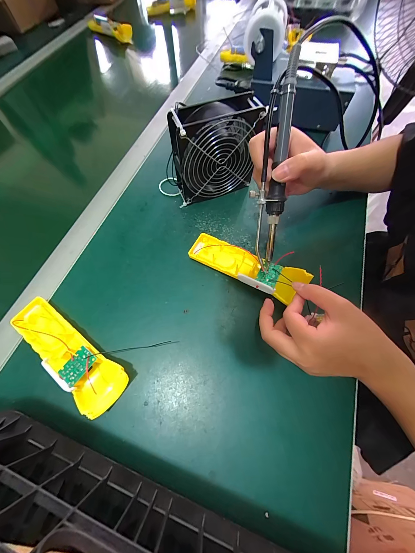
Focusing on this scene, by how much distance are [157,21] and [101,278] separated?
0.93 metres

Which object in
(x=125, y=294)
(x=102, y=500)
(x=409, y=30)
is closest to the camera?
(x=102, y=500)

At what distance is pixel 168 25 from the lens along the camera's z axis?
70.9 cm

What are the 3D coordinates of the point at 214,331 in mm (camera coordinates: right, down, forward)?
(10, 71, 268)

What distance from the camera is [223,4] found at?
2.605ft

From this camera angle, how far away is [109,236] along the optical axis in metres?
0.33

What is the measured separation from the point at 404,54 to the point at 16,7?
1157mm

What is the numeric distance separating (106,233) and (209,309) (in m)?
0.20

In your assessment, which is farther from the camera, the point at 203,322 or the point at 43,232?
the point at 43,232

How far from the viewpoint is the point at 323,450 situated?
219 mm

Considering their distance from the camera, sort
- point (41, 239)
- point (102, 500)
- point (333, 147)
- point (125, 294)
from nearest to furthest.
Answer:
1. point (102, 500)
2. point (125, 294)
3. point (333, 147)
4. point (41, 239)

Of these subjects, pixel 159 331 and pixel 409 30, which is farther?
pixel 409 30

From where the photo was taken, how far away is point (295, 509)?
0.20 meters

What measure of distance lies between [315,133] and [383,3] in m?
0.34

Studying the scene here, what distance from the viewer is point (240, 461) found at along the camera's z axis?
0.703ft

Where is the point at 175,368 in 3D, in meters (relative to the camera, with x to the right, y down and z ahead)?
(-0.039, 0.111, 0.251)

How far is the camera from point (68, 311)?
273mm

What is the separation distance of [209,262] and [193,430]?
0.661ft

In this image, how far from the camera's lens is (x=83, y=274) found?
29.8cm

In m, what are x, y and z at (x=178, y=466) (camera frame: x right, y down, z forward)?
(-0.029, 0.192, 0.209)

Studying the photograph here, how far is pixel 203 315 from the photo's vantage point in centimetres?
27.7

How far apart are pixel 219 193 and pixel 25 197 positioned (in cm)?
61.8

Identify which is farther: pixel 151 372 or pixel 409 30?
pixel 409 30
